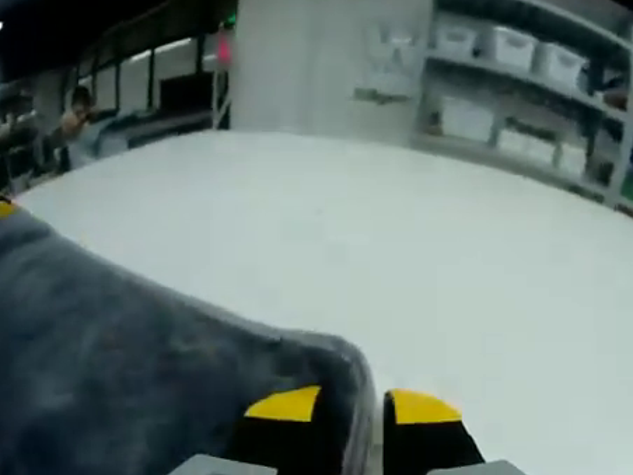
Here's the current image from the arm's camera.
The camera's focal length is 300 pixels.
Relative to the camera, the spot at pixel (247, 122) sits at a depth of one hundred twenty-one inches.
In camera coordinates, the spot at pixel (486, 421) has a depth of four inches.
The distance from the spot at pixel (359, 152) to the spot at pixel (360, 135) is ninety inches.
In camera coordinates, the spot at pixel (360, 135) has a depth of one hundred nine inches.
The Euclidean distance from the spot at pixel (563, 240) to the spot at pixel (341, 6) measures one hundred eighteen inches.
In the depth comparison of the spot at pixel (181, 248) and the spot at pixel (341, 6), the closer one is the spot at pixel (181, 248).
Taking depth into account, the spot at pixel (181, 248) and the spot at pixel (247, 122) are one hundred twenty-five inches apart.
